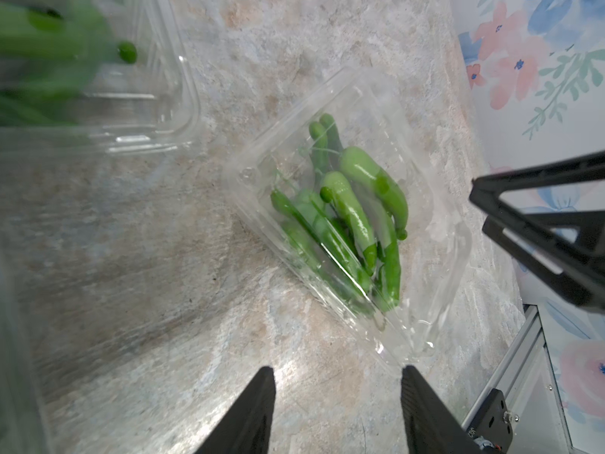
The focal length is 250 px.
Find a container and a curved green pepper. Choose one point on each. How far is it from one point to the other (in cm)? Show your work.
Container: pixel (441, 224), depth ≈ 31.4 cm
Curved green pepper: pixel (358, 166), depth ≈ 18.6 cm
Gap across the image ≈ 11.8 cm
Depth gap = 31.4 − 18.6 = 12.8 cm
Total distance = √(gap across the image² + depth gap²) = √(11.8² + 12.8²) = 17.4 cm
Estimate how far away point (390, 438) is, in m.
0.228
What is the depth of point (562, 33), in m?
0.360
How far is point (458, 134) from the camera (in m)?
0.372
